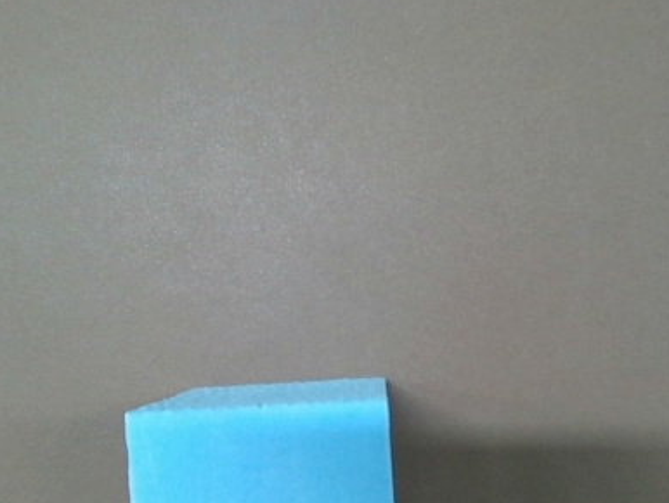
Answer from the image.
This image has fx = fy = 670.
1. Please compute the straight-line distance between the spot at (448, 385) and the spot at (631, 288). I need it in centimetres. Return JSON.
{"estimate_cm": 6}
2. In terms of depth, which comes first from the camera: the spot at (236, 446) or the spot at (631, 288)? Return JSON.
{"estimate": "spot at (236, 446)"}
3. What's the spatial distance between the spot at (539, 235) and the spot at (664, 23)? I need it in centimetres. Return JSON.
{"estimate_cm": 7}
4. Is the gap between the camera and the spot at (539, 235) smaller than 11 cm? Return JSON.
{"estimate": false}
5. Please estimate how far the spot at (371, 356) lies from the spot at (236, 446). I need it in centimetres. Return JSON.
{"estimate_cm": 7}
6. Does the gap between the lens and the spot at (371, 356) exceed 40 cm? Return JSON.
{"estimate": false}
